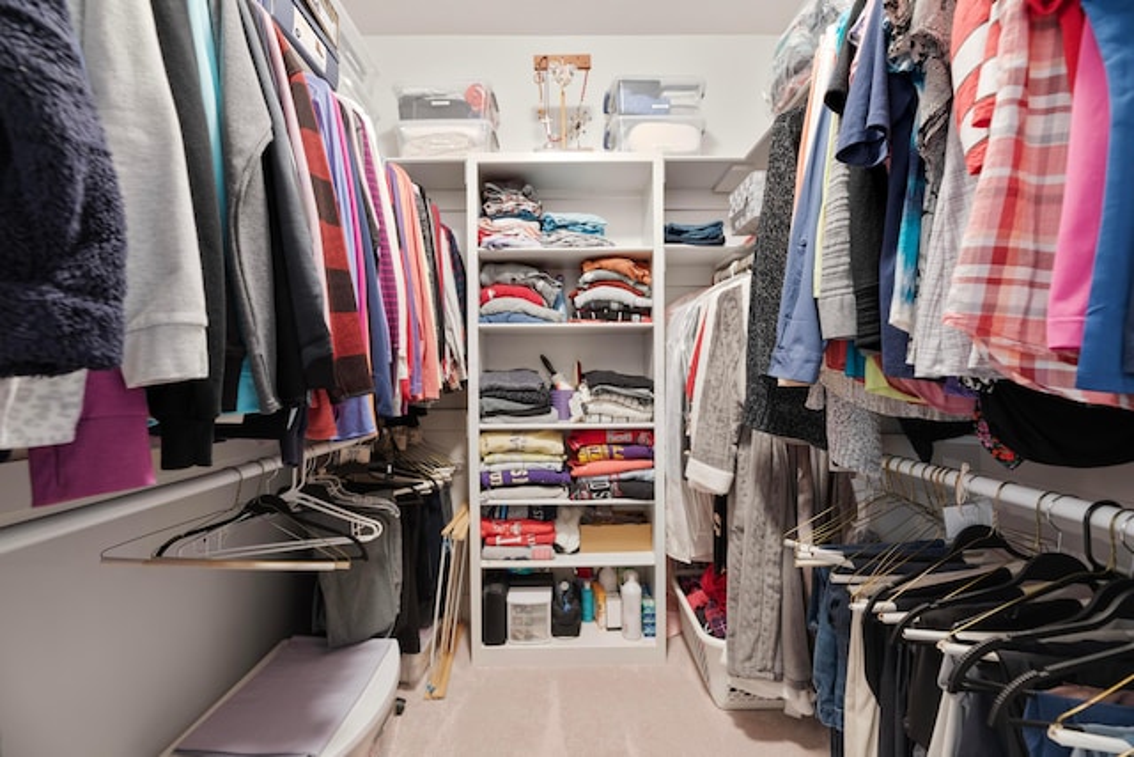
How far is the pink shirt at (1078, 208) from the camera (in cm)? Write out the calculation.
Opposite edges: (1095, 39), (1060, 352)
Real size ~ 28.8 cm
Apparent size = sqrt((1095 - 1060)**2 + (352 - 39)**2) = 315 px
Focal length ~ 510 px
Distance from the camera = focal length * real size / apparent size = 510 * 28.8 / 315 = 46.6 cm
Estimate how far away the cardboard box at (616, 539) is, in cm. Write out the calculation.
Opposite edges: (580, 538), (652, 537)
Real size ~ 29.3 cm
Apparent size = sqrt((652 - 580)**2 + (538 - 537)**2) = 72 px
Distance from the camera = focal length * real size / apparent size = 510 * 29.3 / 72 = 207.5 cm
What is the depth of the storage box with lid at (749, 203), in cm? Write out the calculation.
Opposite edges: (754, 170), (743, 236)
Real size ~ 22.9 cm
Apparent size = sqrt((754 - 743)**2 + (236 - 170)**2) = 67 px
Distance from the camera = focal length * real size / apparent size = 510 * 22.9 / 67 = 174.3 cm
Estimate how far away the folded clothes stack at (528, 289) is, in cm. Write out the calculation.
Opposite edges: (480, 292), (563, 292)
Real size ~ 33.7 cm
Apparent size = 563 - 480 = 83 px
Distance from the camera = focal length * real size / apparent size = 510 * 33.7 / 83 = 207.1 cm
